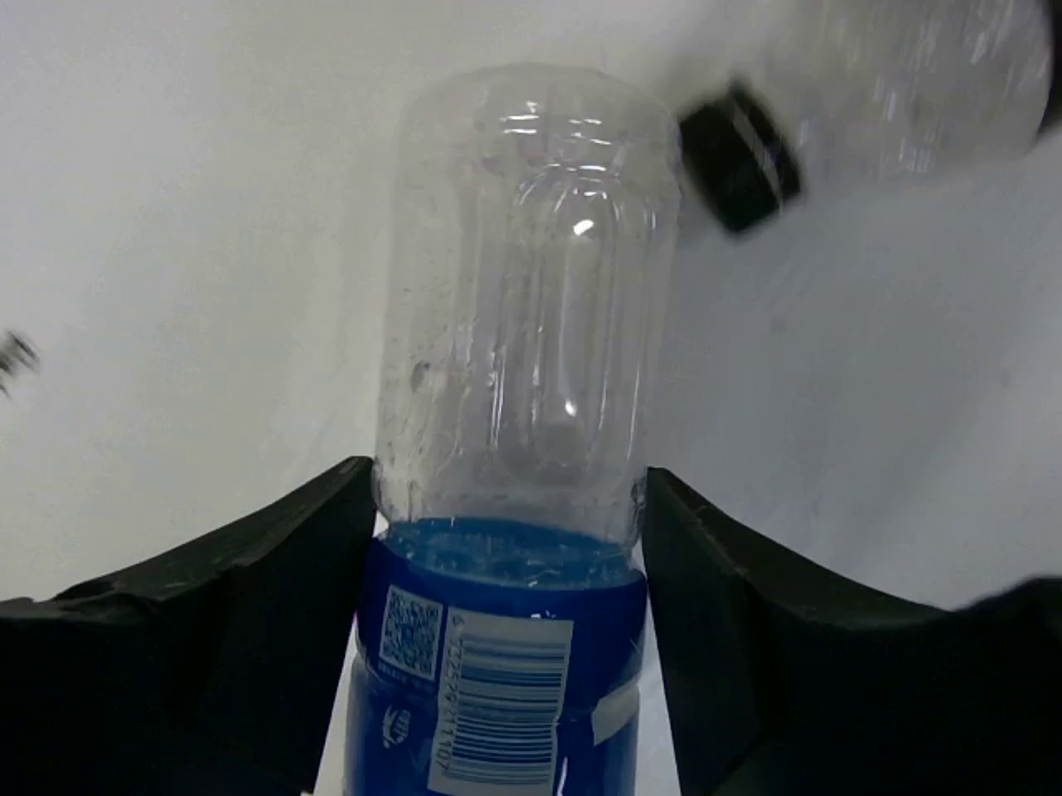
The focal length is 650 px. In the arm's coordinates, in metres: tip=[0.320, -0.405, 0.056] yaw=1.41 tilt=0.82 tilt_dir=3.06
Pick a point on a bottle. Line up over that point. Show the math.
Bottle: at (503, 604)
Going straight down, the gripper lands at: (516, 460)
Offset right in the image ≈ 0.005 m
Offset up in the image ≈ -0.015 m
Image right, in the arm's axes = (cos(yaw), sin(yaw)) = (cos(1.41), sin(1.41)) = (0.160, 0.987)
Image up, in the arm's axes = (-sin(yaw), cos(yaw)) = (-0.987, 0.160)
Move = offset right · image right + offset up · image up = 0.005 · (0.160, 0.987) + (-0.015) · (-0.987, 0.160) = (0.016, 0.003) m
Goal = tip + move = (0.320, -0.405) + (0.016, 0.003) = (0.336, -0.402) m
Distance to move = √(0.016² + 0.003²) = 0.016 m
Lined up before the move (within 0.02 m)? 0.016 < 0.02, so yes
